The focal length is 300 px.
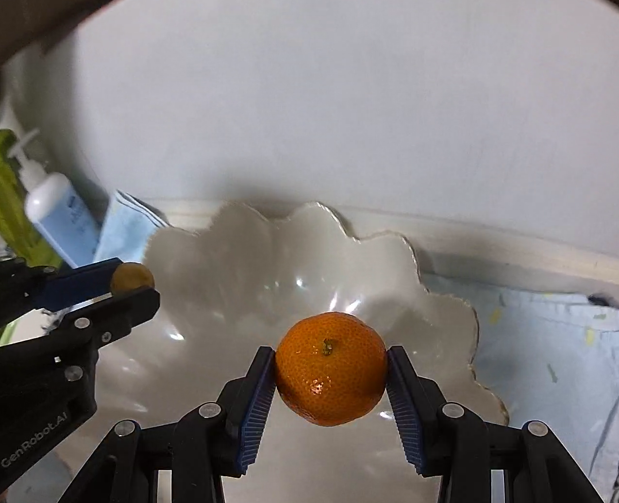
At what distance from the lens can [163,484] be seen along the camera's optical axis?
0.13m

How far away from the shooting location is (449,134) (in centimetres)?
15.2

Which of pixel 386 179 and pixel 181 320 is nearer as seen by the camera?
pixel 386 179

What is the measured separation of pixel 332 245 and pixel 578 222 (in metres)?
0.20

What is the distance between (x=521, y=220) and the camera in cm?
17.9

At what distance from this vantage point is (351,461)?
152mm

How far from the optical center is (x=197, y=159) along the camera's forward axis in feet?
0.70

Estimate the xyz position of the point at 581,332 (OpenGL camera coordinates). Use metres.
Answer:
(0.219, -0.062, -0.160)

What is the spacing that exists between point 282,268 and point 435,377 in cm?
13.1

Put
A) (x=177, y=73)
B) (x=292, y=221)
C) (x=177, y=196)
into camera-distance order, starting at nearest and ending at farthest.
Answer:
(x=177, y=73) → (x=292, y=221) → (x=177, y=196)

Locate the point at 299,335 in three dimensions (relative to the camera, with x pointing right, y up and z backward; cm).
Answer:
(-0.4, -3.2, -11.0)

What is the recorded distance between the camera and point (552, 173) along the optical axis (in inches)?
5.60

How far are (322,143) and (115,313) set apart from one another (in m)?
0.15

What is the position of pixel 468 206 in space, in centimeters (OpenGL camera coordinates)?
(11.1, 3.3, -18.7)

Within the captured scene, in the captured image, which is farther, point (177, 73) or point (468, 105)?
point (177, 73)

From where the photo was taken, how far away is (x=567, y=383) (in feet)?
0.49

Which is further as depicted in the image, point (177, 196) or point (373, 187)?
point (177, 196)

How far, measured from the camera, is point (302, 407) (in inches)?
3.80

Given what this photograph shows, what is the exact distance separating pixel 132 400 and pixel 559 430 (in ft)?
1.07

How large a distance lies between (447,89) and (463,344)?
0.14 meters

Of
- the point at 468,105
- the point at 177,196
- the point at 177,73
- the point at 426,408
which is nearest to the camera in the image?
the point at 426,408

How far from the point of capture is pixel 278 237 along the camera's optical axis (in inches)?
8.64

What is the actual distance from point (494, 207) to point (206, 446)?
8.38 inches
